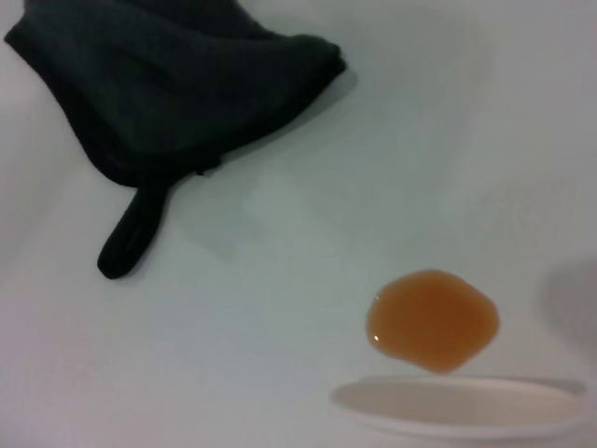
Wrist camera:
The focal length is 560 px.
- Depth of the point at column 314, row 31 from the viewer?
- 0.247 m
- depth of the point at column 370, row 328
- 0.217 m
- how far away is the point at column 54, row 164 from the camera in this shot
- 0.257 m
- For the log: distance between the point at column 370, row 328 and the point at column 337, row 110?
- 0.091 m
- Where along the depth axis is the point at column 268, row 266, counting from the camera?
- 0.230 m
- Calculate the distance from the point at column 314, row 31 to the point at column 358, row 198.
- 0.078 m
- How far back from the lens is the point at column 216, row 15?
- 0.242 m
- What is the distance between the camera and the point at column 358, row 198?
- 0.229 m
